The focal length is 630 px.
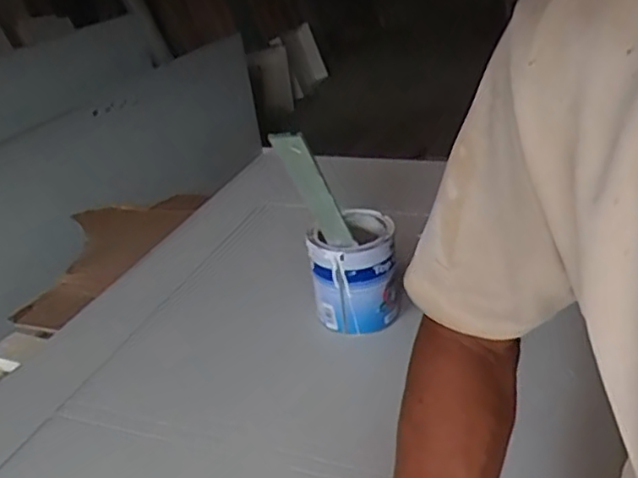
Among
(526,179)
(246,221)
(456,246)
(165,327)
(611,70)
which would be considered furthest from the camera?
(246,221)

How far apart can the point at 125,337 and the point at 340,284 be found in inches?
12.23

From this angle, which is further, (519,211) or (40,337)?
(40,337)

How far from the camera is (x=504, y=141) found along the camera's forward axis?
1.098 feet

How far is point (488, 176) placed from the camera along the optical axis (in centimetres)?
35.7

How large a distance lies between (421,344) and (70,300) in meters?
0.75

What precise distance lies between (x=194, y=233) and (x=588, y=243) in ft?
2.75

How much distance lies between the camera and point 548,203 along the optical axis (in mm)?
314

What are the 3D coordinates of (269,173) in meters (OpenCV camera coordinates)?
(-0.093, -0.123, 1.187)

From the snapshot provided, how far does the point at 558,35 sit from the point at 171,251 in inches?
32.30

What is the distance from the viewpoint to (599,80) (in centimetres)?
27.0

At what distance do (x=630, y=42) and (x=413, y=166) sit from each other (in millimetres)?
1182

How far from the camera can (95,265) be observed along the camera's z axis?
112.1 centimetres

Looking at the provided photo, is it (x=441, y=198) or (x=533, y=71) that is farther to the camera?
(x=441, y=198)

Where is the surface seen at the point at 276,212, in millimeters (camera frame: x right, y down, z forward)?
(-74, -47, 1108)

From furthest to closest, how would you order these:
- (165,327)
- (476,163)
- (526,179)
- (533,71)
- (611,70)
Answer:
(165,327), (476,163), (526,179), (533,71), (611,70)

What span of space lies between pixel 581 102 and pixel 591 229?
0.189 feet

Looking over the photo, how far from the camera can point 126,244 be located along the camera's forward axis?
1170 millimetres

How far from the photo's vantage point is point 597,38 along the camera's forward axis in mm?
268

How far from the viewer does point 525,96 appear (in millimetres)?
299

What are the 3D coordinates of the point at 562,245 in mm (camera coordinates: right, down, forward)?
(124, 3, 321)

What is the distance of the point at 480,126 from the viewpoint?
35.6 cm

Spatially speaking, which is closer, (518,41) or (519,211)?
(518,41)
